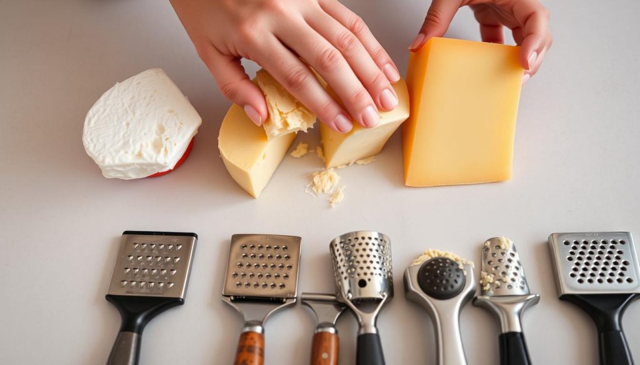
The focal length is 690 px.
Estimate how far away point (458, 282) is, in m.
0.489
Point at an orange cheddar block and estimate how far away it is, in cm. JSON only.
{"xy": [460, 113], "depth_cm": 52.9}
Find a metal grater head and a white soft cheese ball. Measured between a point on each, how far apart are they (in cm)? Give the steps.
Metal grater head: pixel (153, 264), depth ~ 52.1 cm
White soft cheese ball: pixel (140, 127), depth ~ 53.7 cm
Offset across the image ~ 10.6 cm
Depth offset = 53.7 - 52.1 = 1.6 cm
Straight-line distance = sqrt(offset across the image**2 + depth offset**2) = sqrt(10.6**2 + 1.6**2) = 10.7 cm
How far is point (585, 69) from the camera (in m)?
0.612
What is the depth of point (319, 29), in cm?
50.9
